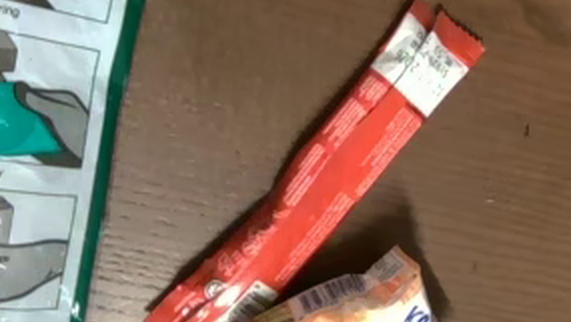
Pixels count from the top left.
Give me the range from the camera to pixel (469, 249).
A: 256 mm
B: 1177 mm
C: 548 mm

A

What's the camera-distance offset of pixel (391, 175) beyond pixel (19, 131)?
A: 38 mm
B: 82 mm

A

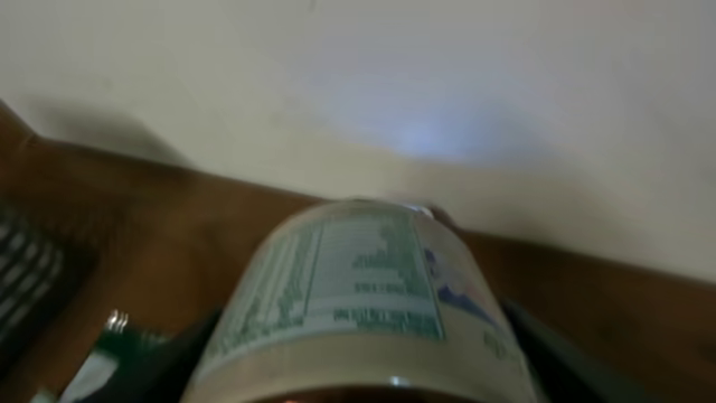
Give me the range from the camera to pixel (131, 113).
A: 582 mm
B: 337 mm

A

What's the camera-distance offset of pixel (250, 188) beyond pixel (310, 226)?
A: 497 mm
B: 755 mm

A

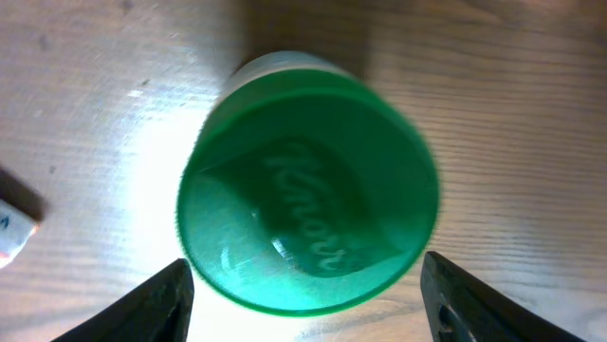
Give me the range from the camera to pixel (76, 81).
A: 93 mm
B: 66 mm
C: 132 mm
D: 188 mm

C

